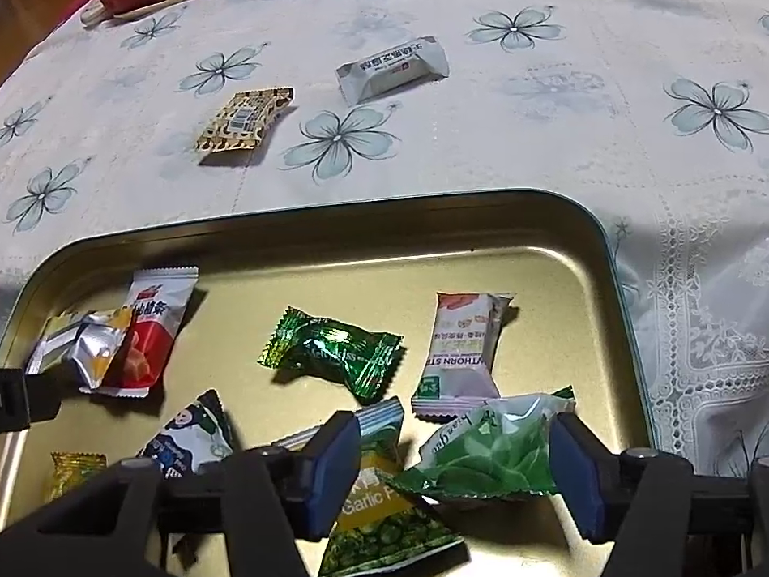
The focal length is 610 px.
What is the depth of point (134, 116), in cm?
44.5
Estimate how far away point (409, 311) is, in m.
0.282
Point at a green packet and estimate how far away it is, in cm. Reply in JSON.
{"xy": [492, 458], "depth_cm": 20.3}
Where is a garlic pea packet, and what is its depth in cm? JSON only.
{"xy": [382, 523], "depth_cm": 19.5}
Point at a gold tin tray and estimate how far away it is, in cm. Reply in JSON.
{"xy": [322, 218], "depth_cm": 29.0}
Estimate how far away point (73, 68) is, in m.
0.544
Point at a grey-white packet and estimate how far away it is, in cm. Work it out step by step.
Location: (391, 69)
Endpoints: (339, 87), (444, 53)
Span in the image = √((444 − 339)² + (87 − 53)²) = 110 px
Physical span ≈ 7.9 cm
Depth = focal length × physical span ÷ span in the image = 610 × 7.9 ÷ 110 = 43.8 cm
